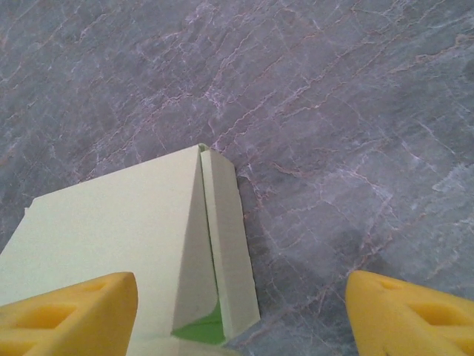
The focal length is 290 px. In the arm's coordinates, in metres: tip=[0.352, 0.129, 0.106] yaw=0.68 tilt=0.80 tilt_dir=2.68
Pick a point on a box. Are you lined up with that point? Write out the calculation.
Box: at (118, 230)
Going straight down, the gripper lands at: (299, 269)
Offset right in the image ≈ -0.082 m
Offset up in the image ≈ 0.021 m
Image right, in the arm's axes = (cos(yaw), sin(yaw)) = (cos(0.68), sin(0.68)) = (0.778, 0.629)
Image up, in the arm's axes = (-sin(yaw), cos(yaw)) = (-0.629, 0.778)
Move = offset right · image right + offset up · image up = -0.082 · (0.778, 0.629) + 0.021 · (-0.629, 0.778) = (-0.077, -0.035) m
New position = tip + move = (0.352, 0.129) + (-0.077, -0.035) = (0.275, 0.094) m
Length of the move = √((-0.077)² + (-0.035)²) = 0.085 m
Lined up (within 0.02 m)? 0.085 ≥ 0.02, so no
